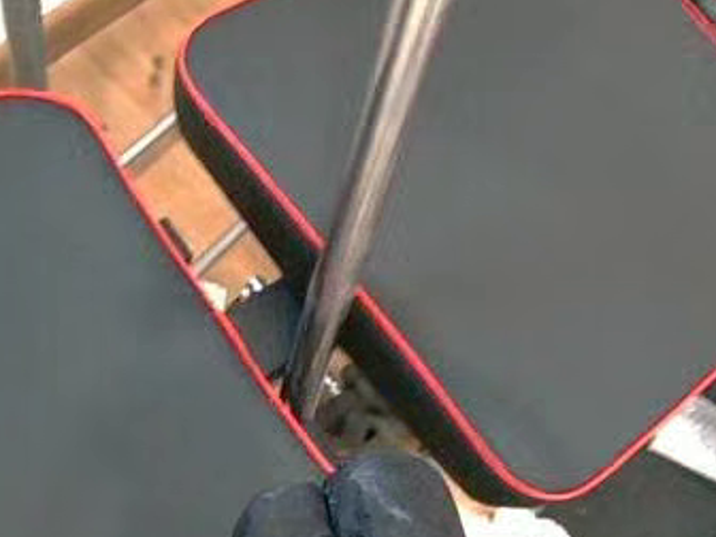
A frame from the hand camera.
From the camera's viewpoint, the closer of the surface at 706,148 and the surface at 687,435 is the surface at 706,148.
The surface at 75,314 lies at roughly 35.5 centimeters from the camera.
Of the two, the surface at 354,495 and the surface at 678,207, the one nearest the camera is the surface at 354,495.
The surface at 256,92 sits 44.6 centimeters from the camera.
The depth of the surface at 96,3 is 93.7 centimeters.
